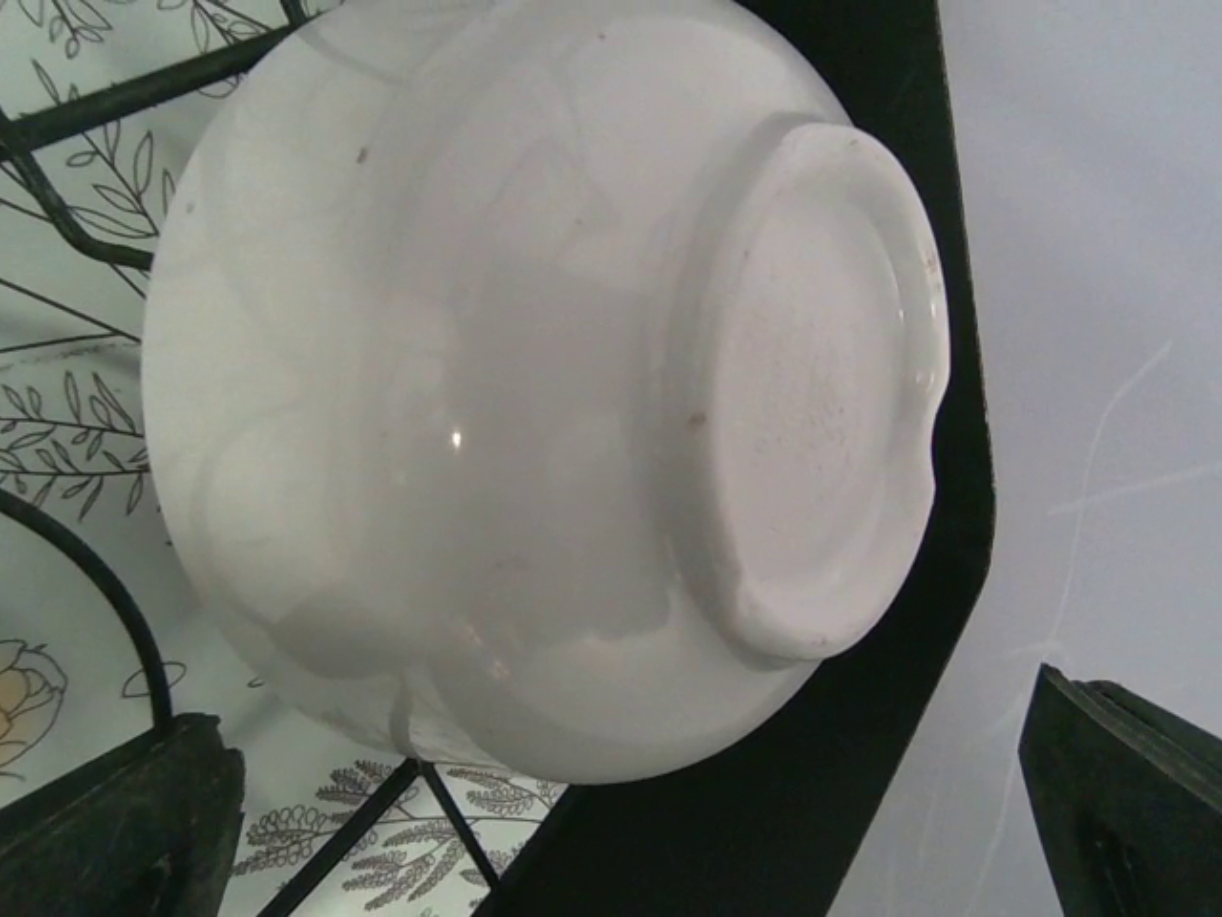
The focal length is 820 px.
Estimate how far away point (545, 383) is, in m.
0.07
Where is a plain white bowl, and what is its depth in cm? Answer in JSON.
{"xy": [543, 383], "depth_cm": 7.0}
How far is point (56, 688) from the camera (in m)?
0.11
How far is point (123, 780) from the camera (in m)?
0.07
